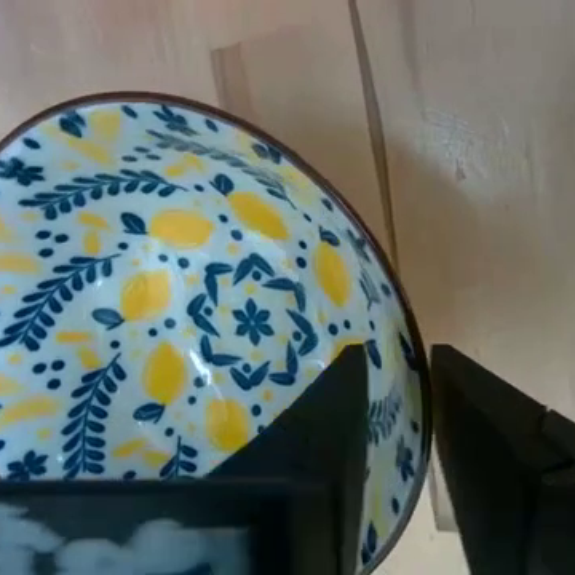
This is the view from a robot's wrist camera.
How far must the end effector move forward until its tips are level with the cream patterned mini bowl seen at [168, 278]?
1.9 inches.
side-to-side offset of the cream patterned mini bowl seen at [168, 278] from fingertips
Left 2.6 inches.
